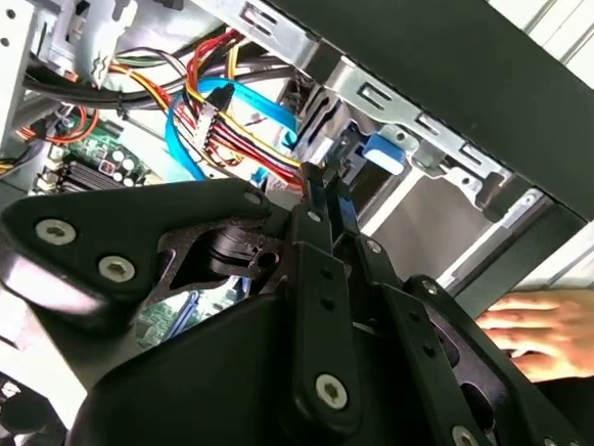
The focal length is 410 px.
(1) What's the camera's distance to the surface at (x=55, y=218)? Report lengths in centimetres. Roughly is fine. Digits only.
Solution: 7
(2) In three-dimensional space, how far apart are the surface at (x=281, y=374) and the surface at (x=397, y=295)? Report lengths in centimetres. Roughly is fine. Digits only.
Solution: 4
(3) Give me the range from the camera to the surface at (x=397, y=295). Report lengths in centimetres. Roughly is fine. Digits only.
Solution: 10
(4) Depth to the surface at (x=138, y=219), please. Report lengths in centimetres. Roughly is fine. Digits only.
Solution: 8
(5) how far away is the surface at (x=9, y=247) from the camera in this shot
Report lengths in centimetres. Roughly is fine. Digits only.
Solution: 6
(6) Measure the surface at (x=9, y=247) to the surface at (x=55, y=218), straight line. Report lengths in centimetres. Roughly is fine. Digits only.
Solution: 1
